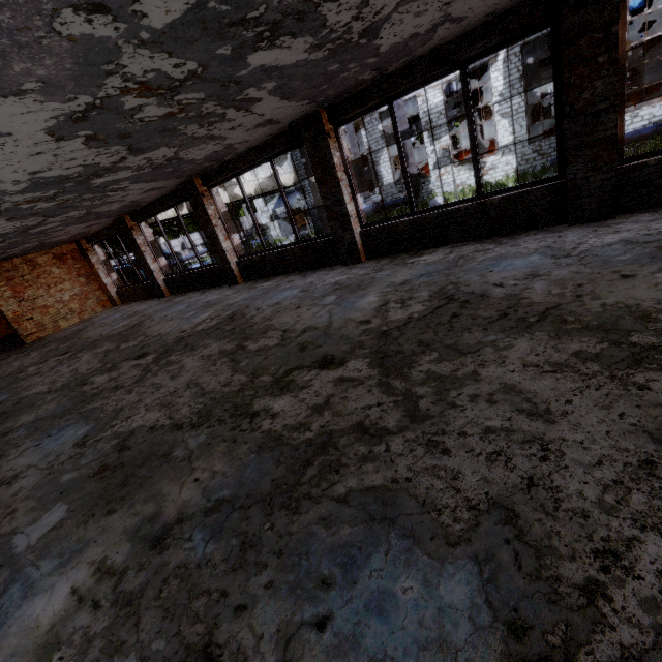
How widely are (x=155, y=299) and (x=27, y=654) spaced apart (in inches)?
525

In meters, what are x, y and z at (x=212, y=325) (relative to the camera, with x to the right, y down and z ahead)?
(-2.44, -0.12, 6.82)

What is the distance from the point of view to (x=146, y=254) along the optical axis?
12.5 meters

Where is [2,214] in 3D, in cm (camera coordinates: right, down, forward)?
(-631, -223, 636)

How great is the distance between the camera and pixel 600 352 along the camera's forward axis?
8.15 feet

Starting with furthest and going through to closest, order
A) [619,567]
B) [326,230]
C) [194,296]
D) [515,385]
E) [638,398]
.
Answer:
[326,230] > [194,296] > [515,385] > [638,398] > [619,567]

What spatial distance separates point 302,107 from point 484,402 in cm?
613

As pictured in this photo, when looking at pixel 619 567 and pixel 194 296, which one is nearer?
pixel 619 567

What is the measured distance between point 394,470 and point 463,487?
422 mm

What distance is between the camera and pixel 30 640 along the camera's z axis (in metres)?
1.82

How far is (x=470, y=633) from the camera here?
4.21 feet

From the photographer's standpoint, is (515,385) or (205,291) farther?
(205,291)

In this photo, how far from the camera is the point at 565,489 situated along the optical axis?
65.3 inches

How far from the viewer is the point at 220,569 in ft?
6.07

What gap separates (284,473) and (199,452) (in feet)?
3.29

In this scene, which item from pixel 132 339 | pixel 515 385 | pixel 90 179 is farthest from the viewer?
pixel 132 339

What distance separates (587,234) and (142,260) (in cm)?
1356

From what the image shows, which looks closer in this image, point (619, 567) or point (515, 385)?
point (619, 567)

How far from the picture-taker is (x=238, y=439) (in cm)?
292

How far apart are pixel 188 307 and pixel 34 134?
610 cm

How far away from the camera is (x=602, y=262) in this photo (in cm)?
385

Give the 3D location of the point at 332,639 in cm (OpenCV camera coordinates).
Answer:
(1, 131, 140)

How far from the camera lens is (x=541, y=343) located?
2803mm
